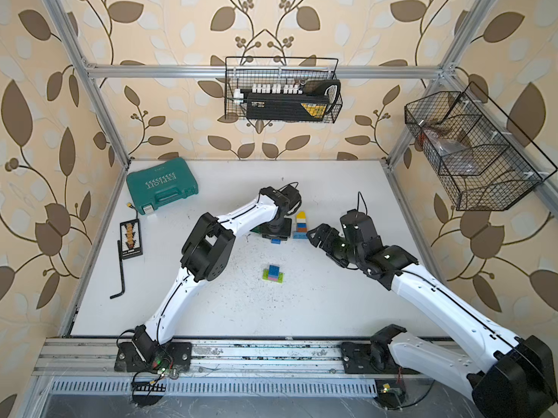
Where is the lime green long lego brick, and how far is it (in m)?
(280, 279), 0.894 m
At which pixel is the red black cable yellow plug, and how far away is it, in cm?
(137, 217), 103.6 cm
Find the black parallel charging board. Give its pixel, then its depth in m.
(132, 239), 0.970 m
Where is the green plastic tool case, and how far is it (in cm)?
(154, 188), 107.3 cm
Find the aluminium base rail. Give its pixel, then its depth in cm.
(269, 367), 74.4 cm
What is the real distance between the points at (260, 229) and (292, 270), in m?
0.17
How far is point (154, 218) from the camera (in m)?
1.05
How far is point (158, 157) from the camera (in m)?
1.26
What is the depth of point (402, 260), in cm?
56.1
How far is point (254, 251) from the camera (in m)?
0.96
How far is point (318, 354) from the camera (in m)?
0.77
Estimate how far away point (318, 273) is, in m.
0.91
